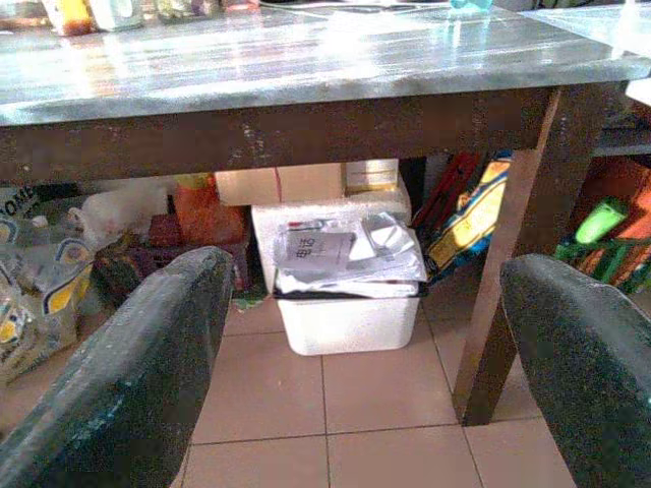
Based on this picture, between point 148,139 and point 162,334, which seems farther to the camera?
point 148,139

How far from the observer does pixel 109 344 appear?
62 mm

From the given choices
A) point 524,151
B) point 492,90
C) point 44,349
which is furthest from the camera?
point 44,349

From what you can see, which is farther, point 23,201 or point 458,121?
point 23,201

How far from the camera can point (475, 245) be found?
0.902 m

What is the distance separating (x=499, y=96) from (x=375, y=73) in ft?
0.440

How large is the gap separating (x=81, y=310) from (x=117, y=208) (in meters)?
0.276

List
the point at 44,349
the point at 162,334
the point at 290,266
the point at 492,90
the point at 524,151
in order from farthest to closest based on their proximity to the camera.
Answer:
1. the point at 44,349
2. the point at 290,266
3. the point at 524,151
4. the point at 492,90
5. the point at 162,334

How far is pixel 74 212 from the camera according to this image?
98.5 centimetres

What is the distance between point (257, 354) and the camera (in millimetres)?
999

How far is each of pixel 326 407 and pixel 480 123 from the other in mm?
686

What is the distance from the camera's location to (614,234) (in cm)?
89.9

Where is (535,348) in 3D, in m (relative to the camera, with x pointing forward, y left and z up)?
(0.088, -0.045, -0.023)

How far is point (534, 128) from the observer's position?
1.426 ft

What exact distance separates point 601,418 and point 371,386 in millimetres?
901

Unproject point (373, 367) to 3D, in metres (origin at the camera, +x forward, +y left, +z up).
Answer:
(0.953, -0.111, -0.295)

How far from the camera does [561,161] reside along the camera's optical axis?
44.4 centimetres

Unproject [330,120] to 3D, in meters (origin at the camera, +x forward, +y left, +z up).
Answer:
(0.413, -0.004, 0.119)

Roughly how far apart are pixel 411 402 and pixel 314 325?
263mm

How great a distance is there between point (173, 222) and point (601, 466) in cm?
107.8

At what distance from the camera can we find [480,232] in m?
0.867

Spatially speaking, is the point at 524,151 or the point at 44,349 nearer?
the point at 524,151

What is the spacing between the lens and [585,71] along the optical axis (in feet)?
1.201
